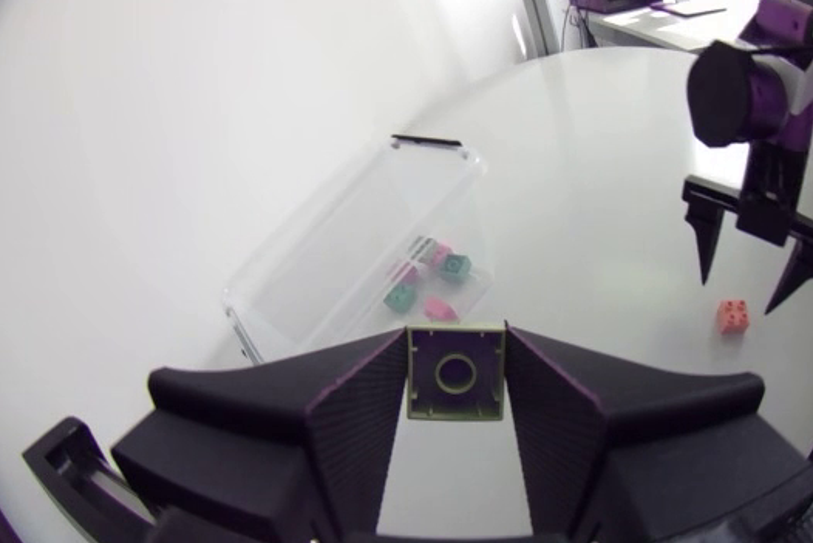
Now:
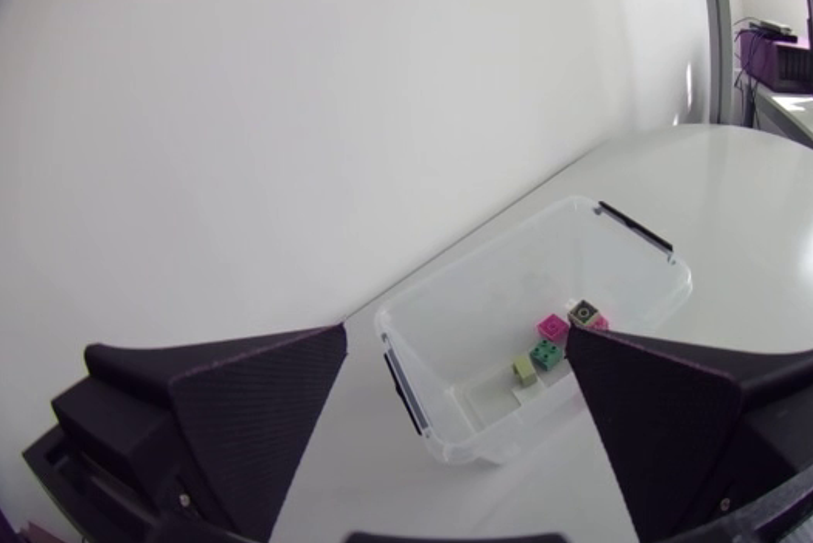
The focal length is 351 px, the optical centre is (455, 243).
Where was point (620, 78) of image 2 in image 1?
[436, 42]
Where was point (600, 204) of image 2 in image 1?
[395, 138]
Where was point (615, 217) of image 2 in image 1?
[409, 142]
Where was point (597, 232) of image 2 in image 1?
[403, 165]
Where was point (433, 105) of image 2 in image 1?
[252, 112]
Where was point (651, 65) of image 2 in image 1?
[469, 23]
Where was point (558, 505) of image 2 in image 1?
[457, 436]
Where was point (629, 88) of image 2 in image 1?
[449, 49]
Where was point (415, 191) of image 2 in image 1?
[256, 194]
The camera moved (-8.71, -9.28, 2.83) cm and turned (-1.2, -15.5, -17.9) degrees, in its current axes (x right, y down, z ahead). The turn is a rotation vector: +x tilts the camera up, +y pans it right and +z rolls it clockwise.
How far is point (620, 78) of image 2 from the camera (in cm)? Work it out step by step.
Match in image 1: (436, 42)
Lens distortion: too large to triangulate
Depth ≈ 77.8 cm
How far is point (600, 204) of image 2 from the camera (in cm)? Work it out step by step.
Match in image 1: (395, 138)
Lens distortion: too large to triangulate
Depth ≈ 37.7 cm
